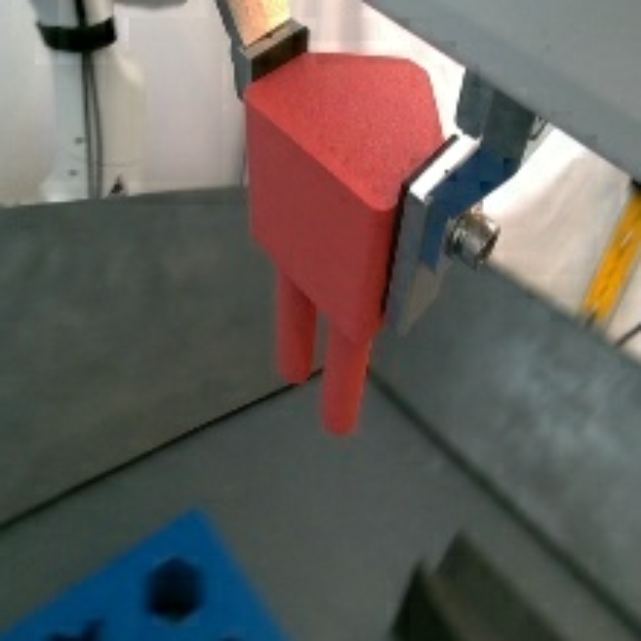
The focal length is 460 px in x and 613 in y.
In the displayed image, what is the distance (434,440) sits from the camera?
615mm

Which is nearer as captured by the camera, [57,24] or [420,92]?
[420,92]

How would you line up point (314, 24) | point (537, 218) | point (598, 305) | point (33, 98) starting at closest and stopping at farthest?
point (598, 305) < point (537, 218) < point (33, 98) < point (314, 24)

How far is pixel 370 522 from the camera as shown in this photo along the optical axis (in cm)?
49.1

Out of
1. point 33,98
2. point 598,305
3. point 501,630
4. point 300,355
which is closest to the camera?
point 300,355

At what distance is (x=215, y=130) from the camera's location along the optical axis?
3.337 ft

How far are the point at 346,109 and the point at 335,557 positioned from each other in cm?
38.6

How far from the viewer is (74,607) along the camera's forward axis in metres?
0.303

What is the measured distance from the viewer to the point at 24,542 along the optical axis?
0.376 meters

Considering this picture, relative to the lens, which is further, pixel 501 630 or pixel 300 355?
pixel 501 630

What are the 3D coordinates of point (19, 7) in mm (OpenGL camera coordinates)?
(-494, 386, -733)

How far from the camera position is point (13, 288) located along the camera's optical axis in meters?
0.404

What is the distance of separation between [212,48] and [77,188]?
0.484 m

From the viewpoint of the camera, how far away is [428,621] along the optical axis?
0.375 metres

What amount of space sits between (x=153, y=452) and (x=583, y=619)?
0.465 meters

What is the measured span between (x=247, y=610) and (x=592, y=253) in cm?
59.4

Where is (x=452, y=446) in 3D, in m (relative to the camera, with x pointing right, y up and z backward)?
(0.171, -0.123, -0.600)

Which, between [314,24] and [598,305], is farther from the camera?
[314,24]

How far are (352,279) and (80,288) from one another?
401 millimetres

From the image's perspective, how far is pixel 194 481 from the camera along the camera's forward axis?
0.468 m

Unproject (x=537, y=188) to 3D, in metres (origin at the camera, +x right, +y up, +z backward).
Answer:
(0.318, 0.145, -0.679)

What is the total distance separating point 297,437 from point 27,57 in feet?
2.233

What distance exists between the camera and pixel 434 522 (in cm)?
51.3
